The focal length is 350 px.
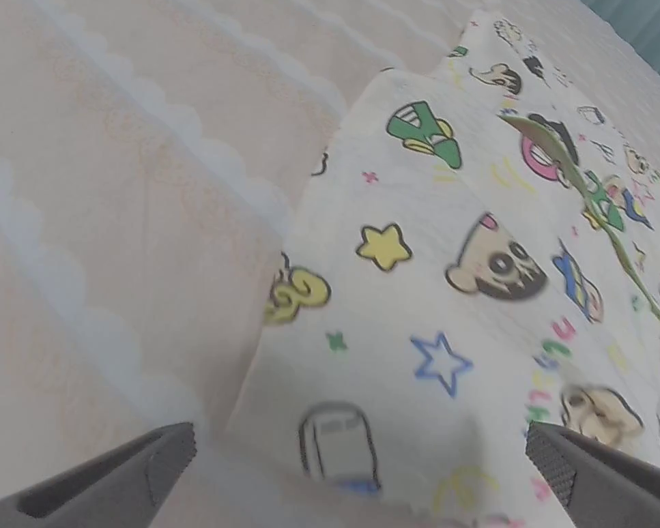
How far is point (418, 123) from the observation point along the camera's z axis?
0.185 m

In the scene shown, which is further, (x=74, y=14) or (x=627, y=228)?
(x=627, y=228)

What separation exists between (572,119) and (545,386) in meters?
0.280

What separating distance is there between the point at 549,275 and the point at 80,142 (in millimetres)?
225

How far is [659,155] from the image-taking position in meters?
0.354

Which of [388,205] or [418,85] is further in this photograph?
[418,85]

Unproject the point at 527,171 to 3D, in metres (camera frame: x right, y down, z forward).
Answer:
(0.115, -0.054, 0.184)

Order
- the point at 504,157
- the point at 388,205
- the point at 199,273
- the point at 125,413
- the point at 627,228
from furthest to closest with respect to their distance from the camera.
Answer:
the point at 627,228, the point at 504,157, the point at 388,205, the point at 199,273, the point at 125,413

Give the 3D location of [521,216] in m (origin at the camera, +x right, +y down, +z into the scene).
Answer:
(0.100, -0.025, 0.169)

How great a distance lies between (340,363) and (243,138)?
0.107 meters

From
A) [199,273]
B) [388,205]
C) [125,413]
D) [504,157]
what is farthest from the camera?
[504,157]

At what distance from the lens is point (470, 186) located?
0.171 meters

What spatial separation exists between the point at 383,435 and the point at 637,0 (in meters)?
1.608

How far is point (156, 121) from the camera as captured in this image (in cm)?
14.6

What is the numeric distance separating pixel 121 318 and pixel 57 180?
0.065m

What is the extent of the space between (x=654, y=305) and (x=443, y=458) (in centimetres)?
21.3

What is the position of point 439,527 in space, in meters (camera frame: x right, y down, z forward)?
(0.035, 0.090, 0.101)

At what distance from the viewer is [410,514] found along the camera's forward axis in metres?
0.100

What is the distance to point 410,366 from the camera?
12.2cm

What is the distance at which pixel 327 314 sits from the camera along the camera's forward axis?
124 mm

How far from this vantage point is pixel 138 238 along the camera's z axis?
12.0 centimetres

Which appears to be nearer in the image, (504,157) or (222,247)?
(222,247)

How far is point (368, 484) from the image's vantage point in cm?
10.1
